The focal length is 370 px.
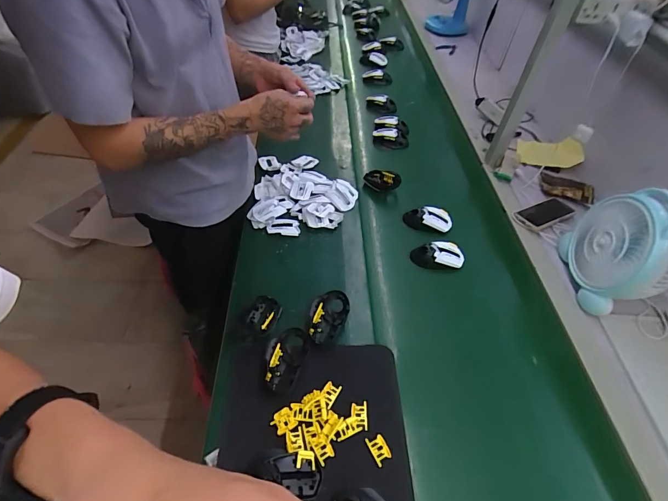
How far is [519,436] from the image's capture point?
2.097 feet

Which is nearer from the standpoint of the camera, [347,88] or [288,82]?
[288,82]

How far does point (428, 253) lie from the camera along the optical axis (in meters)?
0.89

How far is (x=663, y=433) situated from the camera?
2.177 feet

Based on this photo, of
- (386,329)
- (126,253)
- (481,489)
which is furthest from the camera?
(126,253)

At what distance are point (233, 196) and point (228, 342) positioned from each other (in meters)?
0.38

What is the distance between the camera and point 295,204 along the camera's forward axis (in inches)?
39.33

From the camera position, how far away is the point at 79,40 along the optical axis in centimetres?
46.7

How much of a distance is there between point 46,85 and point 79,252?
5.355 feet

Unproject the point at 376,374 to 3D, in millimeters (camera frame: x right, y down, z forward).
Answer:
(78, 229, 681)

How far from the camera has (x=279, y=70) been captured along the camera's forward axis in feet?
2.56

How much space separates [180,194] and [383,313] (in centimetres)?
49.9

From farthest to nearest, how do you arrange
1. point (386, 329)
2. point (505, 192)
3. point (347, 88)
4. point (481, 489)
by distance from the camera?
1. point (347, 88)
2. point (505, 192)
3. point (386, 329)
4. point (481, 489)

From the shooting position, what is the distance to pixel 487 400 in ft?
2.19

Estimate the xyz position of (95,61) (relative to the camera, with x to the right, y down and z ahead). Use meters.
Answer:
(-0.317, -0.251, 0.488)

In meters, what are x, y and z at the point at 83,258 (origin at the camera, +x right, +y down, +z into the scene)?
(-1.258, 0.040, 1.842)

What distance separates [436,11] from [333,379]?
229.3cm

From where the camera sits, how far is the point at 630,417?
0.68 meters

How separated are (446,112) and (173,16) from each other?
1.09m

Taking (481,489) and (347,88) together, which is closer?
(481,489)

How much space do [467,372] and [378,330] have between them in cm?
18.4

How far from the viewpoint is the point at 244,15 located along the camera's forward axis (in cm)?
140.2
